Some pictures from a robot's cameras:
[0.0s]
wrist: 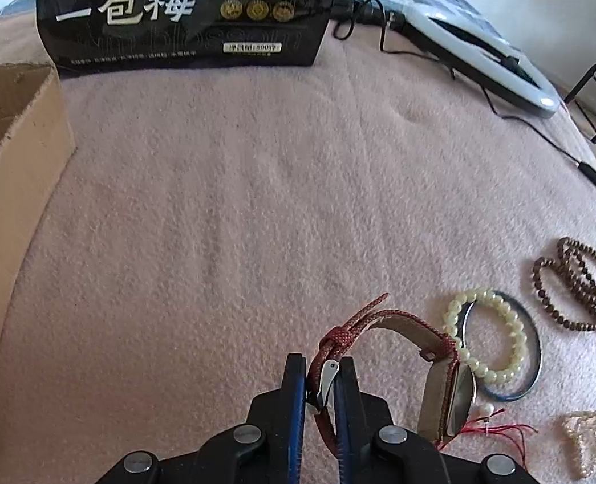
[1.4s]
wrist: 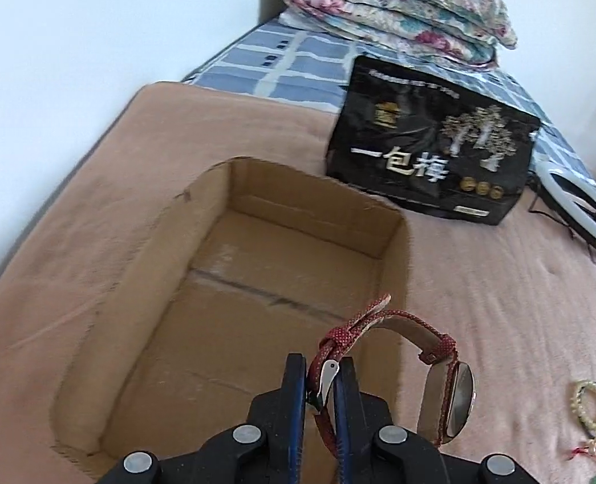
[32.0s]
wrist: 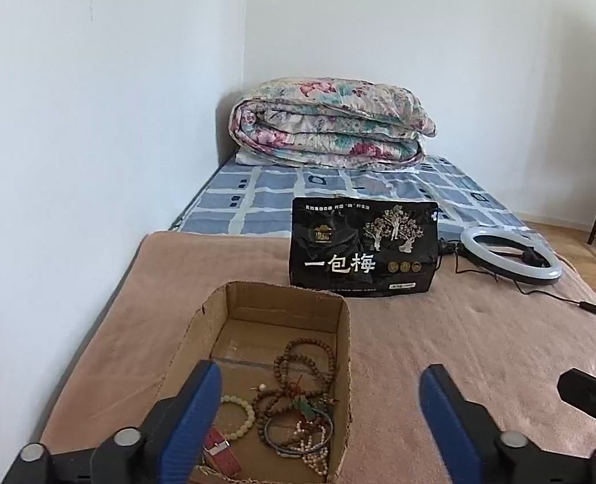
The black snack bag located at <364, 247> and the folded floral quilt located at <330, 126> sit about 79 cm from each other.
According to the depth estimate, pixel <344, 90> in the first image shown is 27 cm from the camera.
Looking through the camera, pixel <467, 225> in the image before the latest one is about 39 cm away.
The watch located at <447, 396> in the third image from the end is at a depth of 11 cm.
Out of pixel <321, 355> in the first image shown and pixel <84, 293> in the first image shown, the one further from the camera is pixel <84, 293> in the first image shown.
